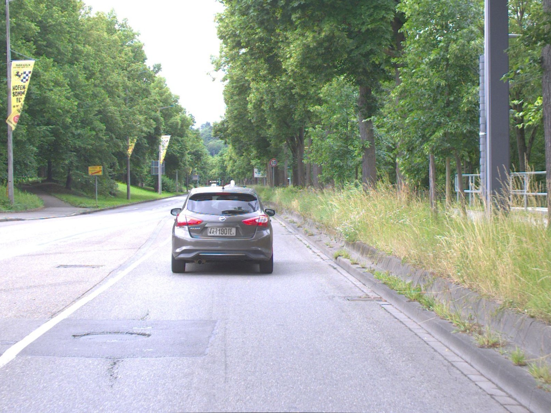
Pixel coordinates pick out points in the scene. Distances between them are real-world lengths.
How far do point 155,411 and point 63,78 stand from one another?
2288 inches

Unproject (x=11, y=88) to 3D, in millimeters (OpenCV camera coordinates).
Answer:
(-13700, -6085, 61164)

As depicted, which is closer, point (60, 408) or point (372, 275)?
point (60, 408)

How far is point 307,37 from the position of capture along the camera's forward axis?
1476 inches

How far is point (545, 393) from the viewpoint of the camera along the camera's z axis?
26.4 ft

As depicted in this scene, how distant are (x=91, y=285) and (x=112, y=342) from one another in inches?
260

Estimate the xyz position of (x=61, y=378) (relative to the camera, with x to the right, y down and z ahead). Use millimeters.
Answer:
(-1662, 1327, 9133)

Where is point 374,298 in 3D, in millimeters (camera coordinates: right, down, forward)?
(1353, 1255, 16139)

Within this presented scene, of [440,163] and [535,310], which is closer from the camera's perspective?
[535,310]

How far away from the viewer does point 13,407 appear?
315 inches

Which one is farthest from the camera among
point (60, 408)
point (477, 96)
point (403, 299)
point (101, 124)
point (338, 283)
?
point (101, 124)

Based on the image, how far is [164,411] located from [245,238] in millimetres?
11524

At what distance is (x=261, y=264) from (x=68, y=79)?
163 feet

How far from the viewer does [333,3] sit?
29786 mm

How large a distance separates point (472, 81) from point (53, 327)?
50.7 ft

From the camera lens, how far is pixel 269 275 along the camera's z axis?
2025 centimetres

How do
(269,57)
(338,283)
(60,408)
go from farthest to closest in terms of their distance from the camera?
(269,57) > (338,283) > (60,408)

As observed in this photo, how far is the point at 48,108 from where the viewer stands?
65.2 meters

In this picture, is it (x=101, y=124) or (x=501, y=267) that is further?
(x=101, y=124)

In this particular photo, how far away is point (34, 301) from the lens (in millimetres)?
15386

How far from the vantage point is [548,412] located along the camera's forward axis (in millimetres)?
7778

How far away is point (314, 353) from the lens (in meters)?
10.9

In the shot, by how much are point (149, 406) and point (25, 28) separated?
58519 millimetres
